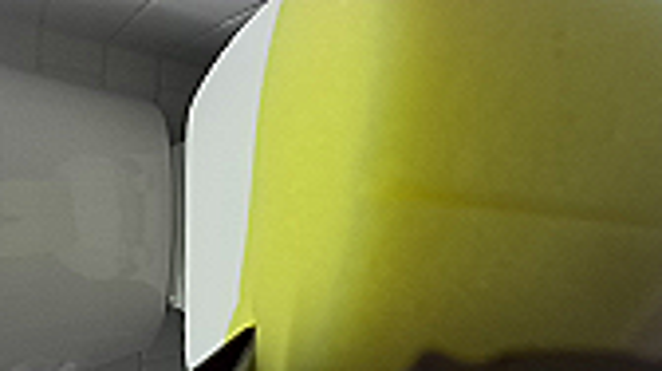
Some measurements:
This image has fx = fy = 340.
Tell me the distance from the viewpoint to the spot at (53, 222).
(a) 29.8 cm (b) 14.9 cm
a
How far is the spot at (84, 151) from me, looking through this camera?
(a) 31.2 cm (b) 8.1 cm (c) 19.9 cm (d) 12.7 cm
a
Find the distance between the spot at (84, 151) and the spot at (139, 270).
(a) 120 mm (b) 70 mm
a
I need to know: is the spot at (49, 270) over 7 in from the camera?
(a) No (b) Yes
b
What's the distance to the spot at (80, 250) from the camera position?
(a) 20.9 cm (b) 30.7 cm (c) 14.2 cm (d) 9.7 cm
b
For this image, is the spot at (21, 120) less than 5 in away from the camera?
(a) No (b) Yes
a
